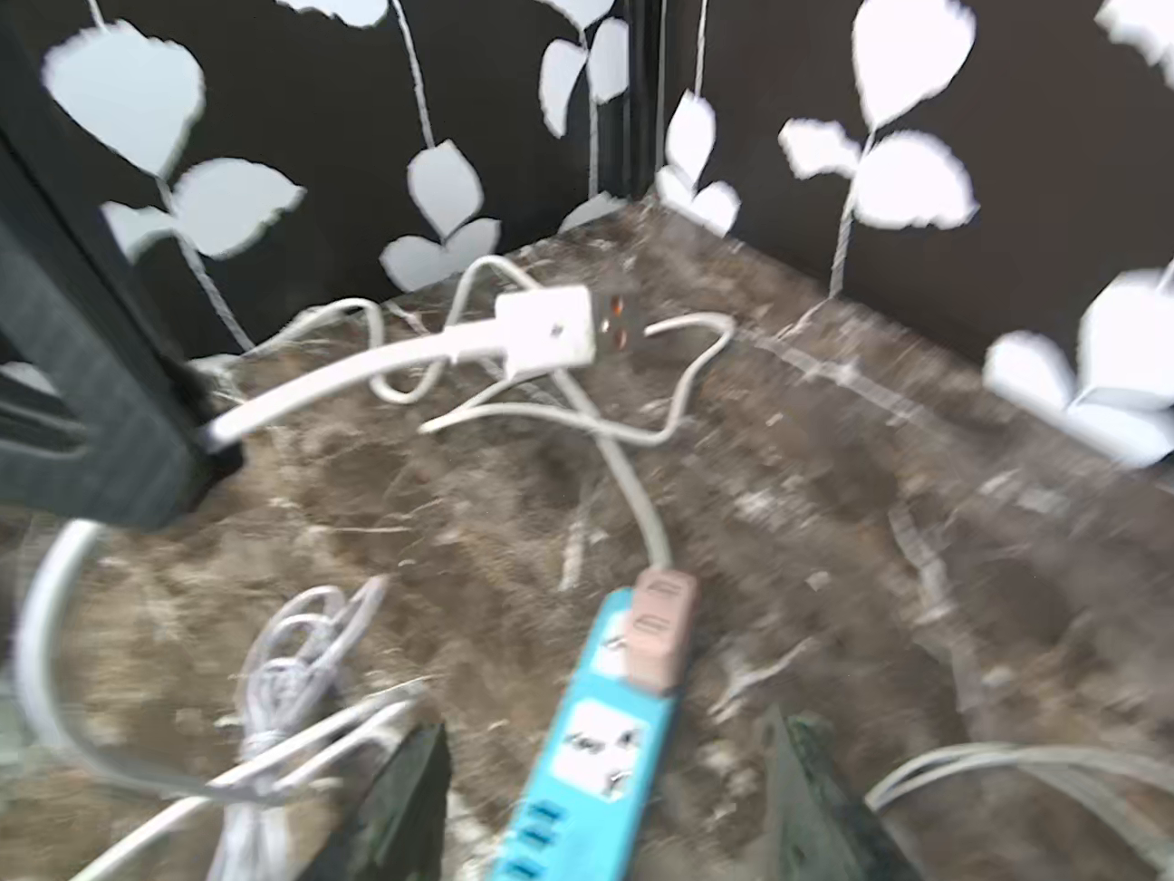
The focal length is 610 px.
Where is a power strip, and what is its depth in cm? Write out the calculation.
Position in the image: (577, 818)
Endpoints: (541, 756), (649, 792)
Size in pixels = √((649 − 541)² + (792 − 756)²) = 114 px
Actual size ≈ 5.2 cm
Depth = focal length × actual size / size in pixels = 610 × 5.2 / 114 = 27.8 cm
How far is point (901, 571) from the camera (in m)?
0.39
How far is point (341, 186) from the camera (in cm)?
59.0
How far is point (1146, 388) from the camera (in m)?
0.45
